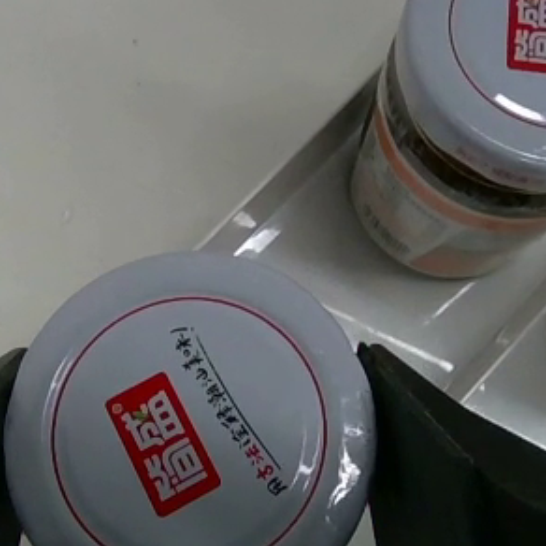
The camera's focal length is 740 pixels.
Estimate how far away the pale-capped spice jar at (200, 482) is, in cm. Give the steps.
Real size ≈ 5.4 cm
Edge pixels: (8, 478), (367, 487)
Apparent size = √((367 - 8)² + (487 - 478)²) = 359 px
Distance = focal length × real size / apparent size = 740 × 5.4 / 359 = 11.1 cm
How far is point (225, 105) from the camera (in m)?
0.25
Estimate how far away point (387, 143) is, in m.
0.18
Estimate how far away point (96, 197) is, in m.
0.24
